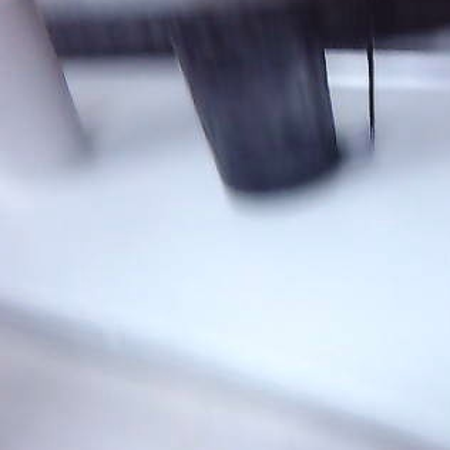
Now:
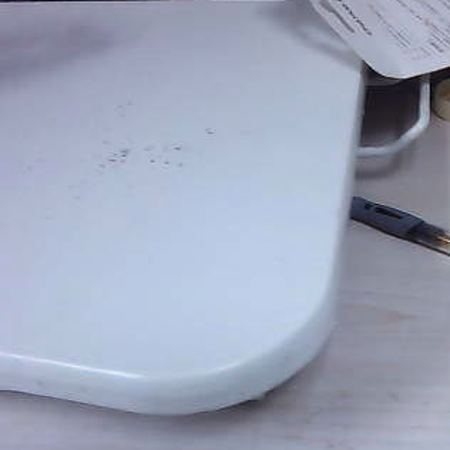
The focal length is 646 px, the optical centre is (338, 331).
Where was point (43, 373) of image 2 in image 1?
out of view
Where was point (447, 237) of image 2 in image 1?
out of view
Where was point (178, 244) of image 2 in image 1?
out of view
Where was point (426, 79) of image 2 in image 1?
out of view
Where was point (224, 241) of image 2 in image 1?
out of view
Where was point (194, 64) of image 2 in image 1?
out of view
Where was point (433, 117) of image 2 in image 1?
out of view
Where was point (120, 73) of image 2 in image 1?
out of view
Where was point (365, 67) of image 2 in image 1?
out of view
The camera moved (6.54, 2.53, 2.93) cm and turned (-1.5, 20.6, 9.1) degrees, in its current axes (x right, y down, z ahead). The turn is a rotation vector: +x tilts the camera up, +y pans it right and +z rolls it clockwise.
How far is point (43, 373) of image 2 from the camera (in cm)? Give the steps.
In image 1: out of view, so can't triangulate
Depth ≈ 19.7 cm
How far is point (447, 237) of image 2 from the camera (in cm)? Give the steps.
In image 1: out of view, so can't triangulate
Depth ≈ 32.2 cm
